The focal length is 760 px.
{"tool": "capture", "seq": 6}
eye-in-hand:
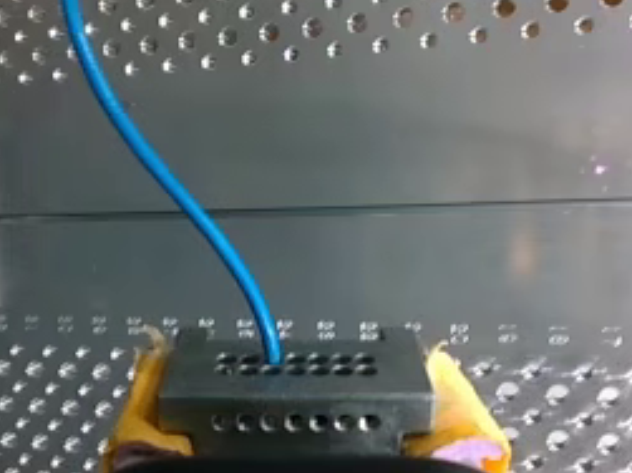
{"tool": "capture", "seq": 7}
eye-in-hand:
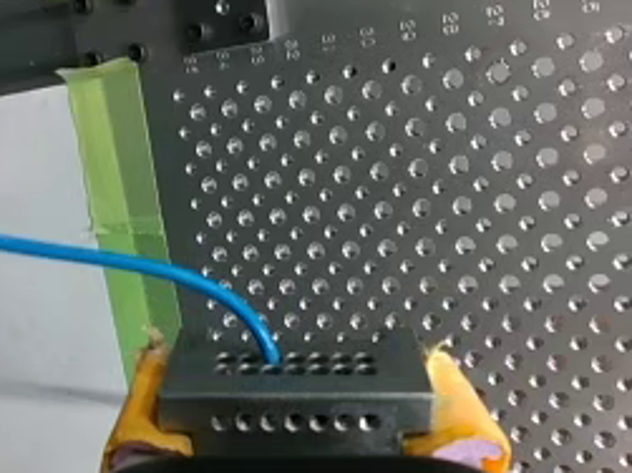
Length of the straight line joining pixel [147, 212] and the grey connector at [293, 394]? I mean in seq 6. Roughly 27.5 centimetres
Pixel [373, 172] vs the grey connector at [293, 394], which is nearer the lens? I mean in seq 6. The grey connector at [293, 394]
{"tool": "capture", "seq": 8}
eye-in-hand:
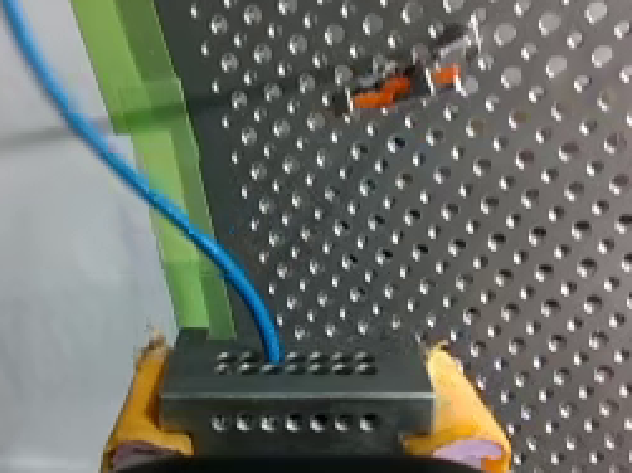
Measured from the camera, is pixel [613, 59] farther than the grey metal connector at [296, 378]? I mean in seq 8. Yes
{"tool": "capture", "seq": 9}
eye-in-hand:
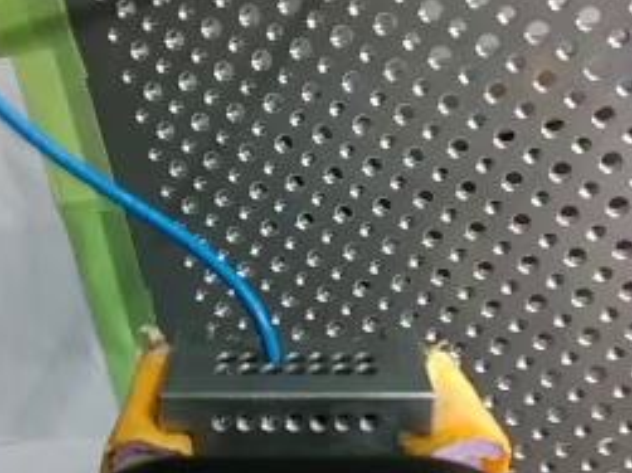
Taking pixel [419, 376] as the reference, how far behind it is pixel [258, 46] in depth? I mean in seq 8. Roughly 28.7 centimetres
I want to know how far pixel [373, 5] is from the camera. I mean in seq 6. Roughly 32.8 centimetres
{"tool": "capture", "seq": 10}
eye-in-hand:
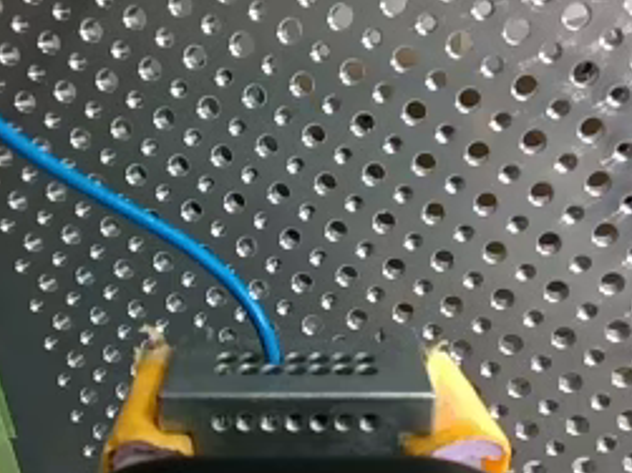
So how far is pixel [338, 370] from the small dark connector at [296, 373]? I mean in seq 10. Roughly 0.7 centimetres
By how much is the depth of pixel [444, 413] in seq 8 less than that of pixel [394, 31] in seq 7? 25.4 centimetres
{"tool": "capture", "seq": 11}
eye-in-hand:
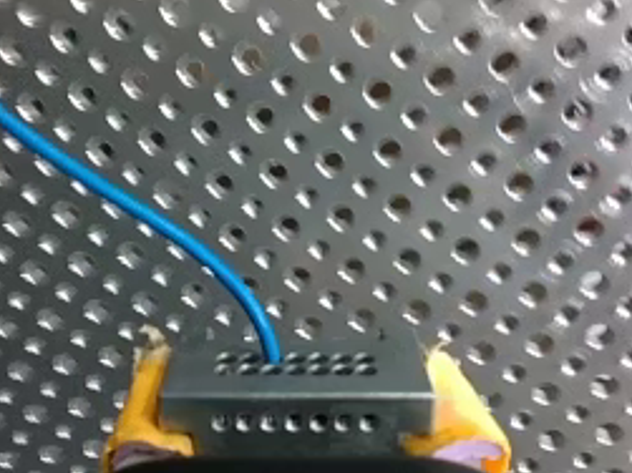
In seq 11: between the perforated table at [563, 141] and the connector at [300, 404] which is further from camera The perforated table
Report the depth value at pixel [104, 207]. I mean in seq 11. Roughly 27.7 centimetres
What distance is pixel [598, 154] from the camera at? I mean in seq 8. Roughly 36.9 centimetres
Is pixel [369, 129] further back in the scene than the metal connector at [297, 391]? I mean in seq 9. Yes
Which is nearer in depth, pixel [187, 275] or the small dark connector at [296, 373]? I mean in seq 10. The small dark connector at [296, 373]
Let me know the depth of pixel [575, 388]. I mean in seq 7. Roughly 37.7 centimetres
